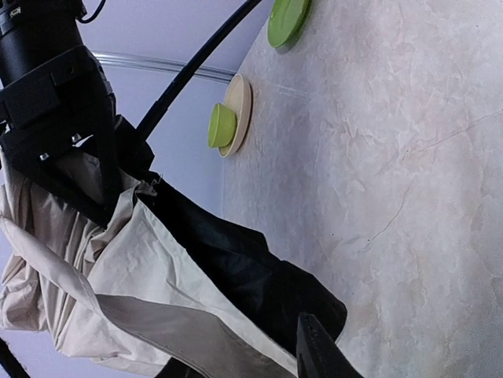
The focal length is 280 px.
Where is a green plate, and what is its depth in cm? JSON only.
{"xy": [287, 20], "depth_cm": 41.2}
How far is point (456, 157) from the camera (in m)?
0.149
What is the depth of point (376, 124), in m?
0.227
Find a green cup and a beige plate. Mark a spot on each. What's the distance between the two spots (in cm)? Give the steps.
Green cup: at (220, 126), depth ≈ 61.8 cm
Beige plate: at (242, 109), depth ≈ 56.2 cm
Difference in the image plane ≈ 5.6 cm
Depth difference = 61.8 - 56.2 = 5.6 cm
Distance = sqrt(difference in the image plane^2 + depth difference^2) = sqrt(5.6^2 + 5.6^2) = 7.9 cm
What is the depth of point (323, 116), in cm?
31.4
